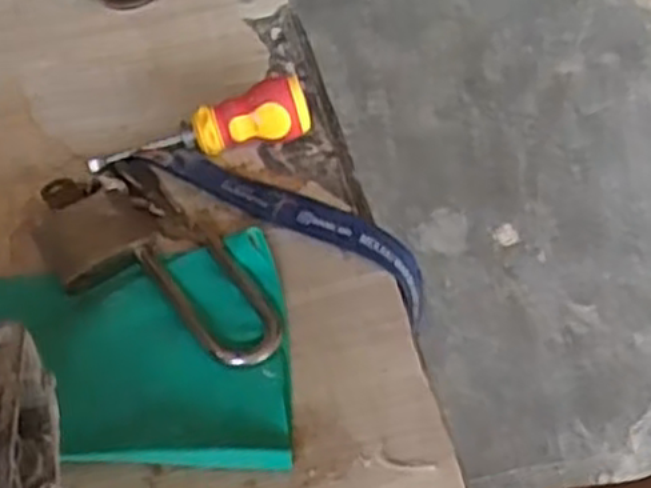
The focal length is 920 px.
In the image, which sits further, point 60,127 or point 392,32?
point 392,32

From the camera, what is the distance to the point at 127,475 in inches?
15.45

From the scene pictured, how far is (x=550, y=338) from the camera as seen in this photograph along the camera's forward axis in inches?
38.61

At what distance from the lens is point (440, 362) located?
0.962m

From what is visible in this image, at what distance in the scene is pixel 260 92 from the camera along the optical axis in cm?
48.5

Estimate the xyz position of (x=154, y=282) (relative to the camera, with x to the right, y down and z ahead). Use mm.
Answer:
(-83, 18, 443)

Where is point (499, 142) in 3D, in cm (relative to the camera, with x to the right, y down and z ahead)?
(21.5, -12.6, 113.6)

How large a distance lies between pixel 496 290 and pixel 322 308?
0.603m

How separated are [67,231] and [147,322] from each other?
0.065 metres

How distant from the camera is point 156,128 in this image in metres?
0.515

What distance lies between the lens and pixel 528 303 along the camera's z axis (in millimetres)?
1004

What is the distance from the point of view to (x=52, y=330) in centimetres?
42.4

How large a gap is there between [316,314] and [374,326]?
28 mm

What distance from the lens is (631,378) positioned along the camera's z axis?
0.948 metres

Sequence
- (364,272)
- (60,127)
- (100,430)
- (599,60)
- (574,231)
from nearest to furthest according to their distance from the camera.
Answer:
(100,430) < (364,272) < (60,127) < (574,231) < (599,60)

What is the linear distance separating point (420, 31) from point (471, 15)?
78 millimetres

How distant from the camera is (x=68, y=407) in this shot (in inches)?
15.79

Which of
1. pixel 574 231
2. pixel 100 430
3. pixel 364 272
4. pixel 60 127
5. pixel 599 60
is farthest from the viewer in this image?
pixel 599 60

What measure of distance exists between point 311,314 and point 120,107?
0.590 feet

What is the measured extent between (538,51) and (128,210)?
35.01 inches

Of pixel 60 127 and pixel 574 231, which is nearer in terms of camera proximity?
pixel 60 127

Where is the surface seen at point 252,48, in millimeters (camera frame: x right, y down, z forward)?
(-44, -118, 553)

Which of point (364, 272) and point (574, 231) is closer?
point (364, 272)
